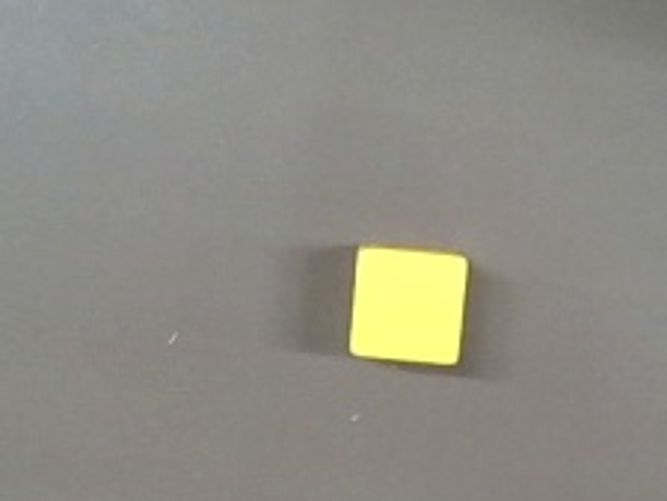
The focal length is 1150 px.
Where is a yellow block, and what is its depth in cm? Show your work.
Location: (407, 294)
Edge pixels: (352, 301), (465, 310)
Size in pixels = sqrt((465 - 352)**2 + (310 - 301)**2) = 113 px
Physical size ~ 5.1 cm
Distance = focal length * physical size / size in pixels = 1150 * 5.1 / 113 = 51.9 cm
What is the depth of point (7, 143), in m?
0.560
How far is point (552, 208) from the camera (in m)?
0.560
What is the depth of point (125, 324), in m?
0.574
